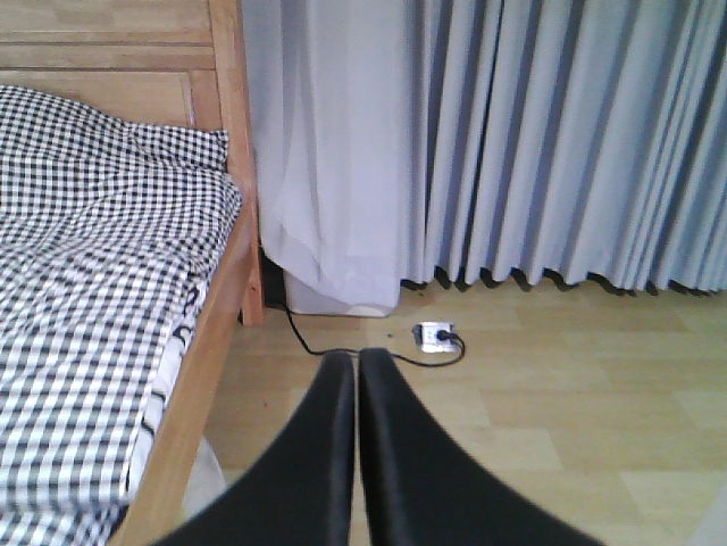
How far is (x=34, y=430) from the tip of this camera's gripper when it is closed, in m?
0.617

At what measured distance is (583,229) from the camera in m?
1.752

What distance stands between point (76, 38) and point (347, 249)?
83.0cm

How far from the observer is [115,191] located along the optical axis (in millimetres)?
1173

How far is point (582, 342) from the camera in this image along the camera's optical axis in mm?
1632

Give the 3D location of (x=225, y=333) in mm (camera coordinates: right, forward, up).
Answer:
(-265, 1179, -178)

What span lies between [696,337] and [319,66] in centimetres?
132.5

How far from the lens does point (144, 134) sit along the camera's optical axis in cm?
133.8

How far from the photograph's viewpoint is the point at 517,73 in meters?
1.558

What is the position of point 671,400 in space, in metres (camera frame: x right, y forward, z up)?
(0.805, 1.433, -0.384)

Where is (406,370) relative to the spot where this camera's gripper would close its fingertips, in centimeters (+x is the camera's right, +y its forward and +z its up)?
(14.4, 139.1, -29.6)

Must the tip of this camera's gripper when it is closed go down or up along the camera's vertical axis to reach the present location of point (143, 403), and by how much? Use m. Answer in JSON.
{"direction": "down", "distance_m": 0.156}

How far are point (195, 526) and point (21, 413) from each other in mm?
671

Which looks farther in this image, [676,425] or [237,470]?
[676,425]

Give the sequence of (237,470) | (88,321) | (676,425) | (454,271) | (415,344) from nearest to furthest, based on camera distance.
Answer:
1. (88,321)
2. (237,470)
3. (676,425)
4. (415,344)
5. (454,271)

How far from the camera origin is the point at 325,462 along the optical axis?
0.077 meters

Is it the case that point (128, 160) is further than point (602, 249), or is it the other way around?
point (602, 249)

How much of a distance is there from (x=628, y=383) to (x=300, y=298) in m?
0.919

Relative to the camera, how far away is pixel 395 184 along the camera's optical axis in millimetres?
1533

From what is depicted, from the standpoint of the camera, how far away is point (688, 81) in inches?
60.76

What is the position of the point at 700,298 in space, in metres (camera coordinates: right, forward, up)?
(1.126, 1.841, -0.161)

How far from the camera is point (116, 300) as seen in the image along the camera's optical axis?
782mm

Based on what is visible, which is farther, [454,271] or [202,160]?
[454,271]

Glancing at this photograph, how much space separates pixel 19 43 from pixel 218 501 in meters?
1.496

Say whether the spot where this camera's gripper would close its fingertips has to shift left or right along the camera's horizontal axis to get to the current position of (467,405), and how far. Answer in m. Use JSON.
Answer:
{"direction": "right", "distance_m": 0.286}

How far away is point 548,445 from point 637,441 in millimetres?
212

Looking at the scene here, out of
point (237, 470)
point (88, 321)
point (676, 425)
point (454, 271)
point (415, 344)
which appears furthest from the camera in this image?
point (454, 271)
